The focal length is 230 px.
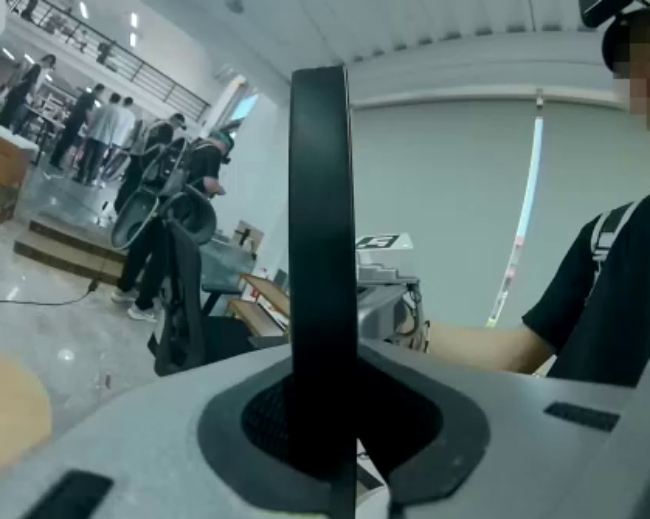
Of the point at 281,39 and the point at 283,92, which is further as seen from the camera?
the point at 283,92

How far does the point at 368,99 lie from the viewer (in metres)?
1.812

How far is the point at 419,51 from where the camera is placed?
1311 millimetres

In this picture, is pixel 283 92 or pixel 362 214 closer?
pixel 362 214

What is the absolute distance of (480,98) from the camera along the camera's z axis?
4.062 ft

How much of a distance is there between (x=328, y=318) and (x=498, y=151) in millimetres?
1724

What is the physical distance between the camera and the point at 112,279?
1.545 meters

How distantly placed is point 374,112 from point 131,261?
7.800 feet

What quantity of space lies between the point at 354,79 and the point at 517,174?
1638 mm

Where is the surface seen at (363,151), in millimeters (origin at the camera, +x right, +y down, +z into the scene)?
(340, -935, 1864)

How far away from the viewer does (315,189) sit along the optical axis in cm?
7.2

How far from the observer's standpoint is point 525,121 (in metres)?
1.069

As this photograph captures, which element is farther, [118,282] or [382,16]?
[118,282]

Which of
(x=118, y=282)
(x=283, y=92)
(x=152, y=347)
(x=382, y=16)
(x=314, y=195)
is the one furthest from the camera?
(x=283, y=92)

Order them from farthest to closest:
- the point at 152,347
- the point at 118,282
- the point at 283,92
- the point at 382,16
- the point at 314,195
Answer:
1. the point at 283,92
2. the point at 118,282
3. the point at 382,16
4. the point at 152,347
5. the point at 314,195

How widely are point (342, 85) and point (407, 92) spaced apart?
204.2cm

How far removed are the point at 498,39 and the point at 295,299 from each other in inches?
77.65

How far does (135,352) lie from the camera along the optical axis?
116.2 cm

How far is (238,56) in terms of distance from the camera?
6.393 feet

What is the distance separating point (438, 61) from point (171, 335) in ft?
7.394

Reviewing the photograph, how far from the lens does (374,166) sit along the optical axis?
177.2 centimetres

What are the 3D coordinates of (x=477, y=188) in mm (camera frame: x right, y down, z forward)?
(965, -426, 1277)

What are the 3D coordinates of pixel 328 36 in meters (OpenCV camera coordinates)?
(0.029, -1.987, 1.530)
